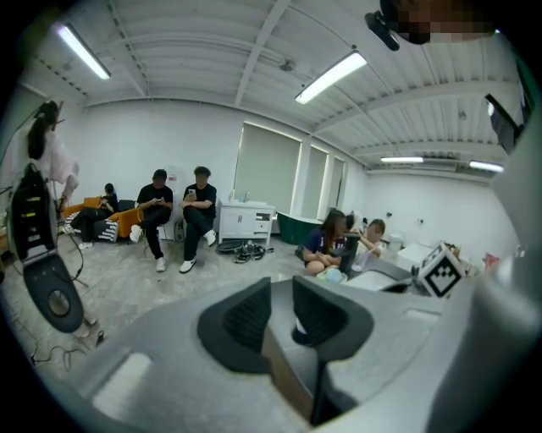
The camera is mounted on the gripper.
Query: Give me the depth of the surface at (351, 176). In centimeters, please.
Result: Approx. 373.7 cm
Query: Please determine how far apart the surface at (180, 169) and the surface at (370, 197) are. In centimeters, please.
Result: Approx. 562.4 cm
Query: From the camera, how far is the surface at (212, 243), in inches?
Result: Approx. 51.5 in
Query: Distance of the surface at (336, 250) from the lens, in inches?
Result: Approx. 17.9 in
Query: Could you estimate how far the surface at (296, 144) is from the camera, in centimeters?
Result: Approx. 289.2 cm
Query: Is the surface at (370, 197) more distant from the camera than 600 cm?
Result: No
